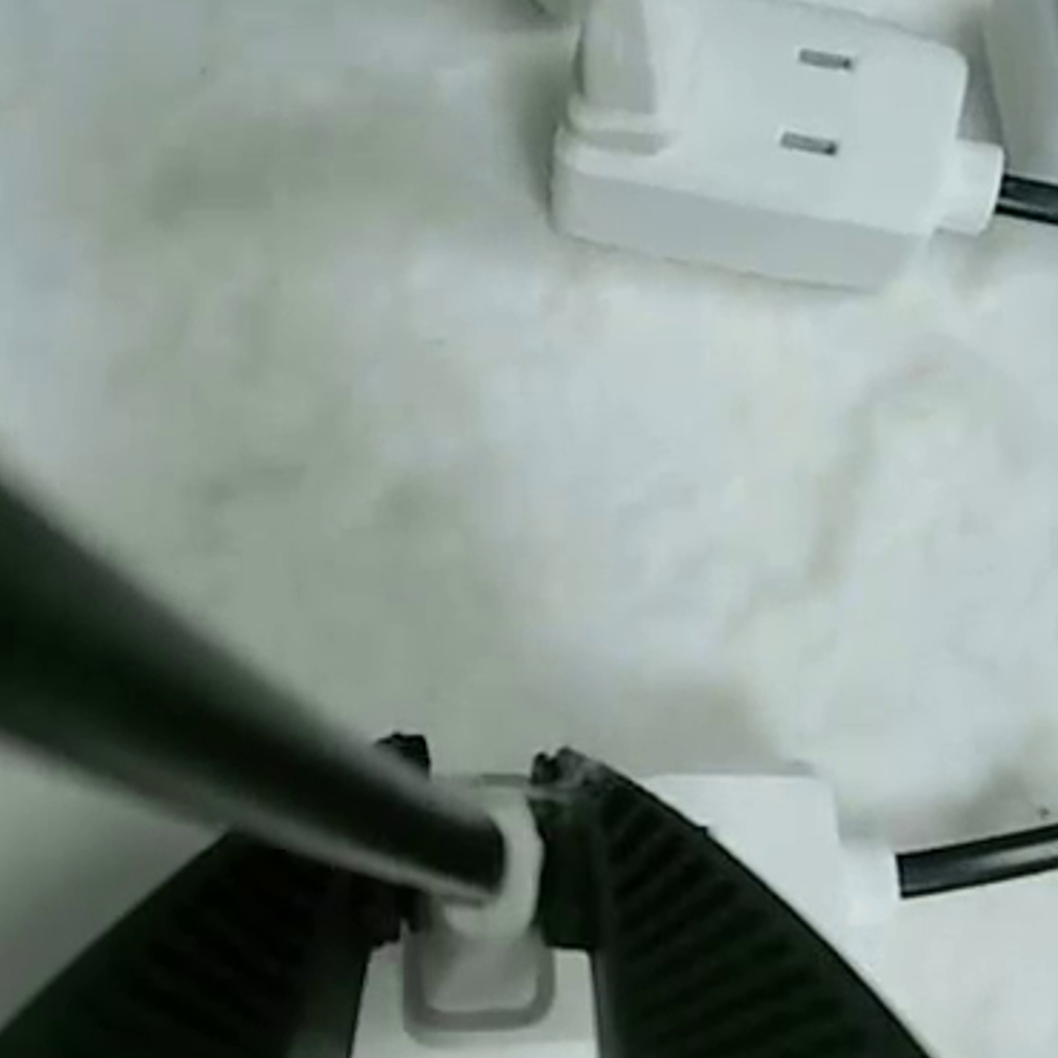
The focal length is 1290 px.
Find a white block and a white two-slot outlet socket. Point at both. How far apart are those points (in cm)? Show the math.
White block: at (762, 807), depth ≈ 14.4 cm
White two-slot outlet socket: at (762, 135), depth ≈ 16.0 cm
Gap across the image ≈ 8.1 cm
Depth gap = 16.0 − 14.4 = 1.6 cm
Straight-line distance = √(gap across the image² + depth gap²) = √(8.1² + 1.6²) = 8.3 cm
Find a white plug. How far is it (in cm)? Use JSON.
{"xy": [476, 973], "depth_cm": 12.4}
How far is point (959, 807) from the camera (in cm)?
16.0
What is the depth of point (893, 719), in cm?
16.3
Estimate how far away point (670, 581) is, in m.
0.167
